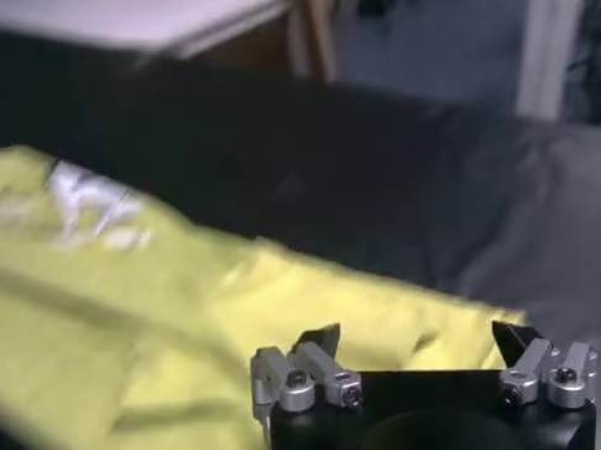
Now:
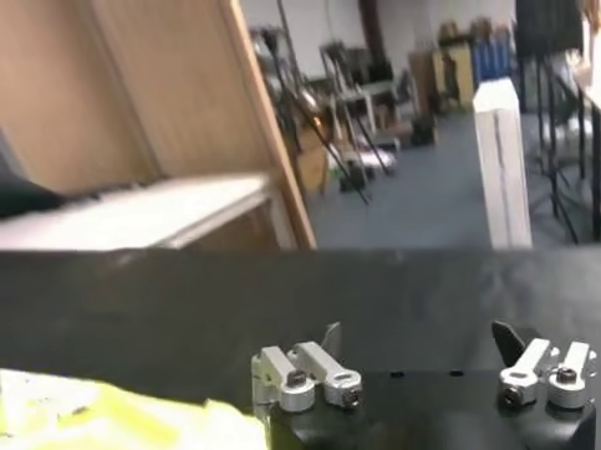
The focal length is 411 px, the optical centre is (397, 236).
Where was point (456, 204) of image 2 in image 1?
[481, 52]
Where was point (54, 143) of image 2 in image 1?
out of view
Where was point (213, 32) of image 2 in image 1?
out of view
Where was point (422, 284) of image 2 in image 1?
[456, 142]
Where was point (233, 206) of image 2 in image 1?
[248, 16]
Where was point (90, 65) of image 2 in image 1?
out of view
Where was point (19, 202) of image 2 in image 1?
out of view
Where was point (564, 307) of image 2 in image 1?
[594, 192]
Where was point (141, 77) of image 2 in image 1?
out of view
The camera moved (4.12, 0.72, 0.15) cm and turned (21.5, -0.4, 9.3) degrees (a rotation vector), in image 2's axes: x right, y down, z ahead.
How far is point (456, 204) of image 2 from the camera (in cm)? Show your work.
Same point in image 1: (481, 52)
Lens distortion: small
Without the rotation = (481, 52) rotated by (-21.5, 0.4, -9.3) degrees = (460, 206)
Disparity in x = 460 - 456 = 4 px, too small to triangulate
Depth by eye ≈ 332.3 cm
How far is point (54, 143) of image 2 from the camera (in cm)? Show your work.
Same point in image 1: out of view, so can't triangulate
Depth by eye ≈ 180.2 cm
